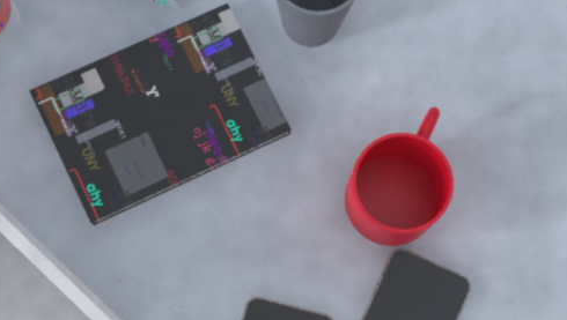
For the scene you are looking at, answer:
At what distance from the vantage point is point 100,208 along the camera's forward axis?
2.929 ft

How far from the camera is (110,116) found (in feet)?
2.984

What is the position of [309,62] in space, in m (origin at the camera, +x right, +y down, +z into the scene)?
(0.023, -0.085, 0.937)

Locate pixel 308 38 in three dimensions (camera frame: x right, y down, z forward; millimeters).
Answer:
(21, -103, 909)

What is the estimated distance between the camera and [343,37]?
3.093 ft

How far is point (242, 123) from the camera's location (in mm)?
910

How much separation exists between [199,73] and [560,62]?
1.043 ft

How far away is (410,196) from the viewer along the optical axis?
910 millimetres

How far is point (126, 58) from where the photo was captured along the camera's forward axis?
920mm

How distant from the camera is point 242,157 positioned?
0.918m

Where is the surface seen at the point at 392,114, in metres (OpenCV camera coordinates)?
(0.095, -0.039, 0.929)

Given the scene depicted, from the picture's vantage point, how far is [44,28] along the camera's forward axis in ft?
3.080

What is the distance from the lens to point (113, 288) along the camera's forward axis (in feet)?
2.930
